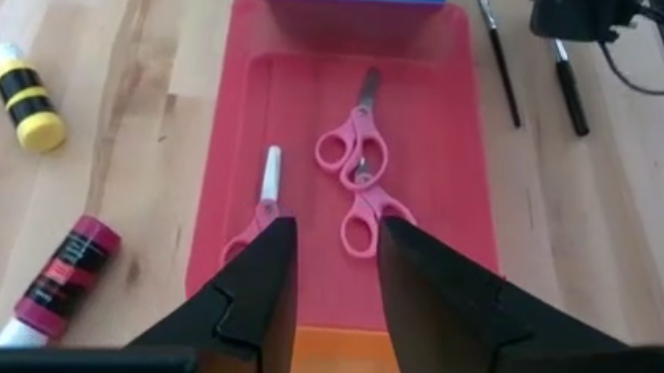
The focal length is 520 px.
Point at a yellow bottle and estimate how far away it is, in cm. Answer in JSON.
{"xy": [35, 118], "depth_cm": 38.9}
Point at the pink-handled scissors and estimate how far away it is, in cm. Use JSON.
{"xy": [356, 134], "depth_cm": 40.9}
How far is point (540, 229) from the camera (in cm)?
38.8
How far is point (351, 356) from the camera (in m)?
0.343
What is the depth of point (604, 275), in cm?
37.2
